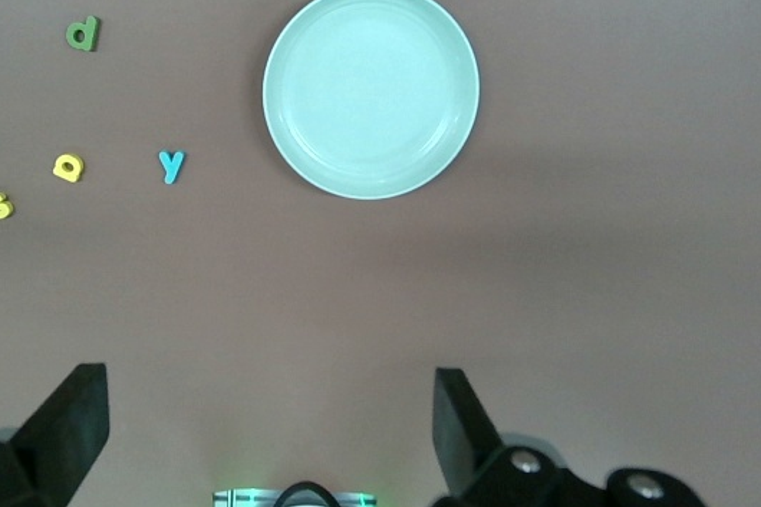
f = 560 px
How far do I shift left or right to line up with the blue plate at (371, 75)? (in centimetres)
7.0 cm to the right
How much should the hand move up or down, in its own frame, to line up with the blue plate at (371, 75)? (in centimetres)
11.3 cm up
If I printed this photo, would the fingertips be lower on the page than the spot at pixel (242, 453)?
no
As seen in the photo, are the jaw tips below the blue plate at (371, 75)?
yes
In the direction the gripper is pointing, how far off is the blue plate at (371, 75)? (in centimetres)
37.8 cm
